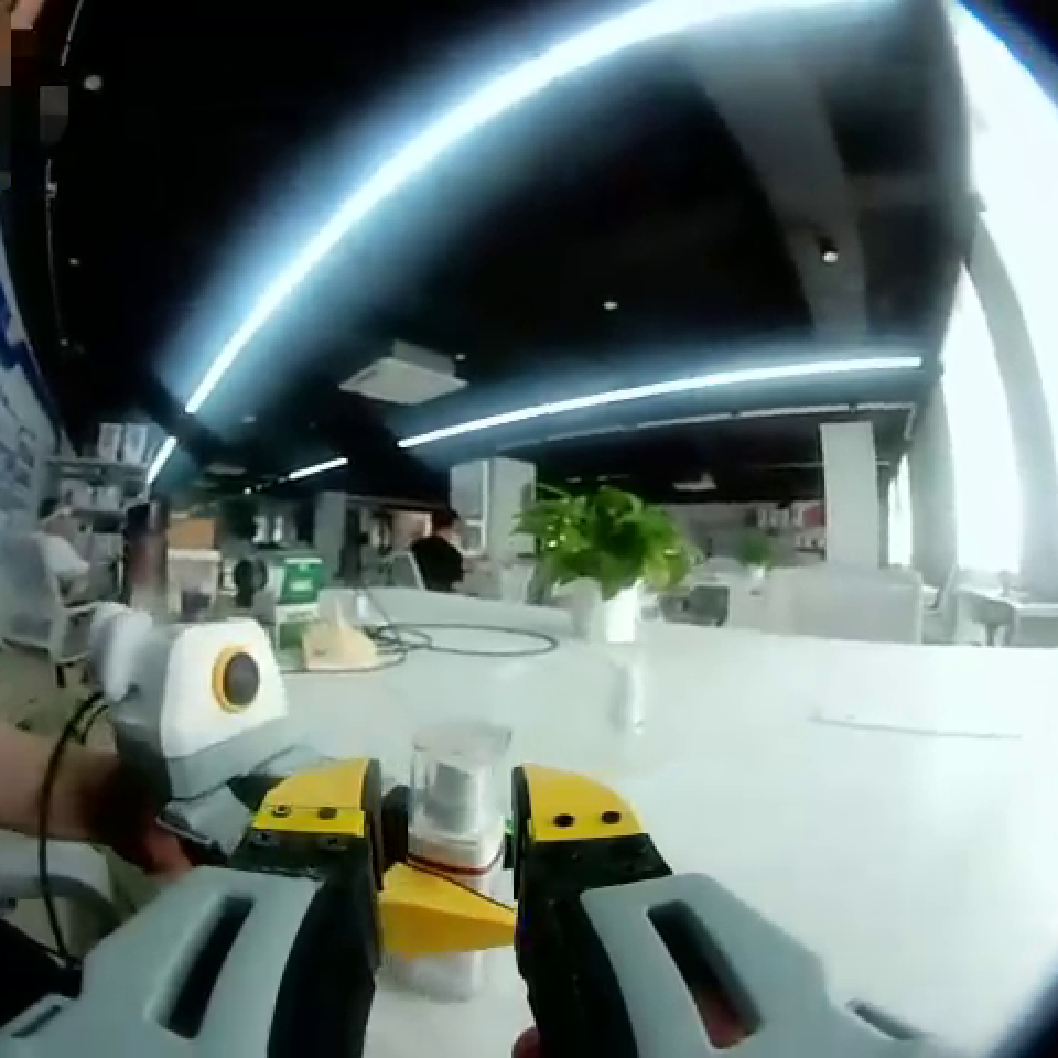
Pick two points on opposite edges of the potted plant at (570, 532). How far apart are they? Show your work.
Actual span ~ 26.9 cm
Opposite edges: (534, 503), (637, 586)
Apparent span = sqrt((637 - 534)**2 + (586 - 503)**2) = 132 px
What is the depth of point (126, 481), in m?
3.72
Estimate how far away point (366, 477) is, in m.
5.70
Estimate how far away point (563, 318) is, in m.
3.04
